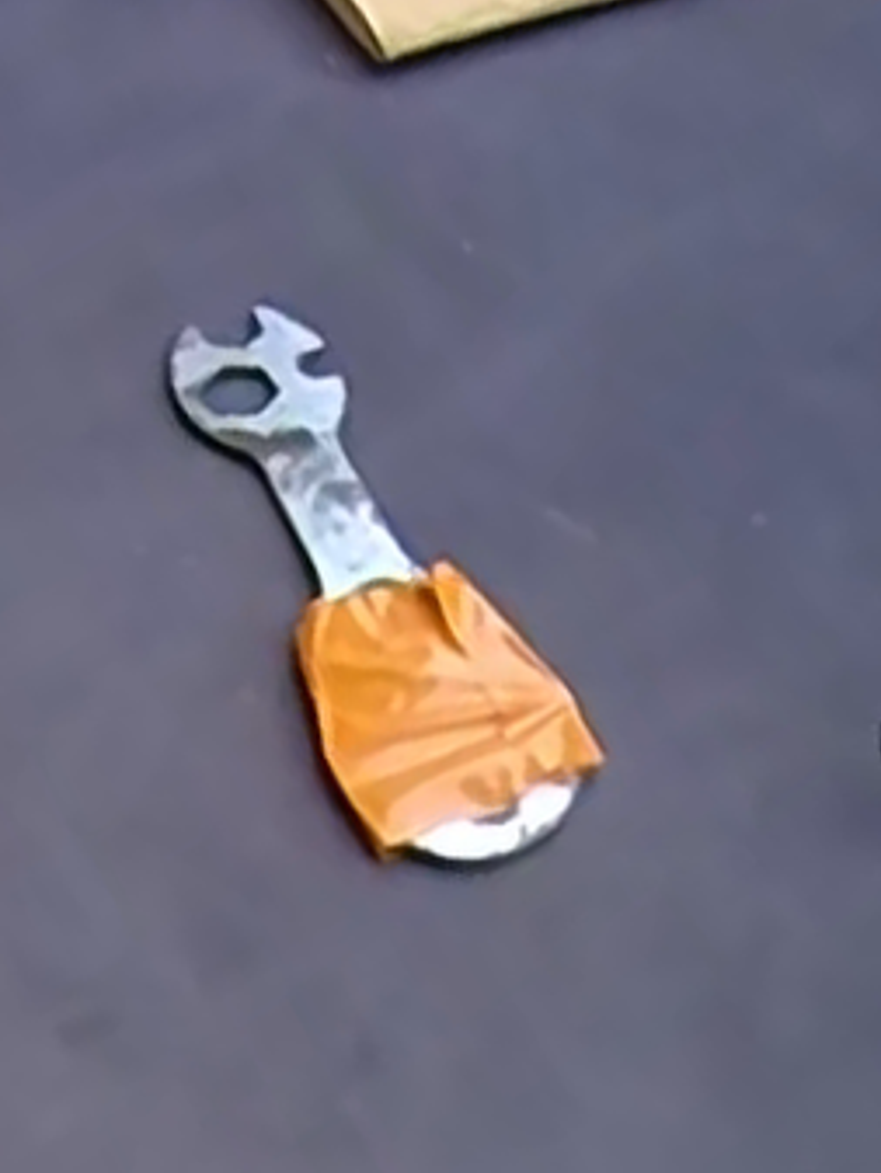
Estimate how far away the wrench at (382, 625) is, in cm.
35.9
